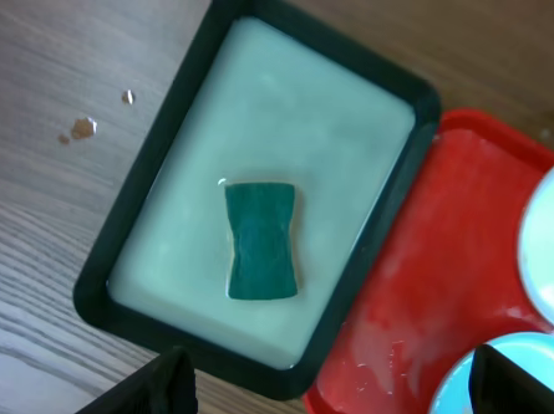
- What distance is the sponge at (259,199) from the robot's fingertips?
- approx. 21.9 cm
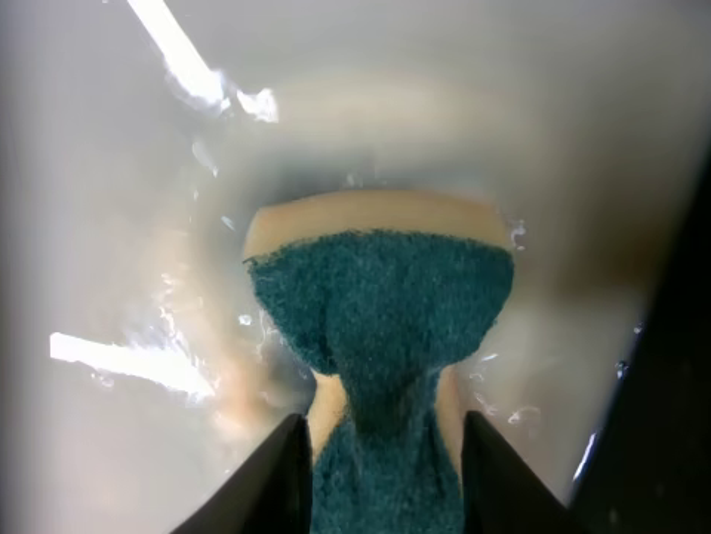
- What distance is the sponge at (381,267) from the robot's fingertips?
- approx. 3.5 cm
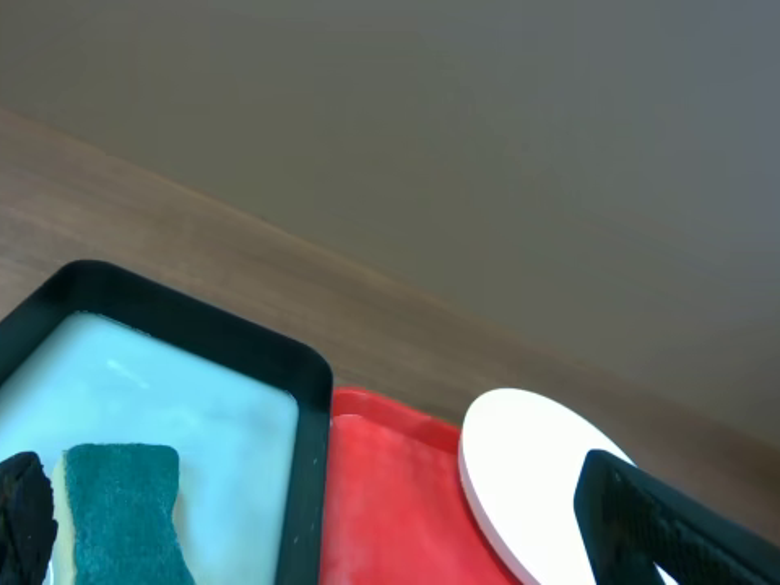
- What distance is the sponge at (116,480) from the robot's fingertips?
- approx. 17.2 cm
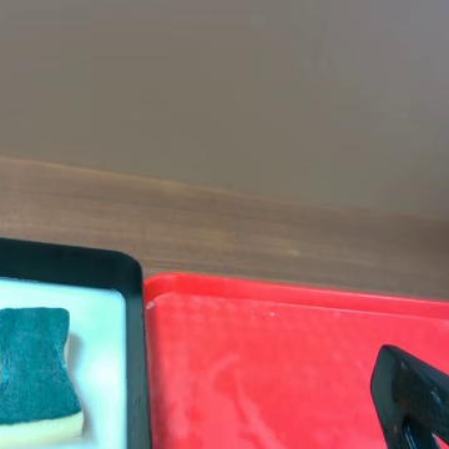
- What distance is the sponge at (34,413) from the robot's fingertips?
- approx. 17.7 cm
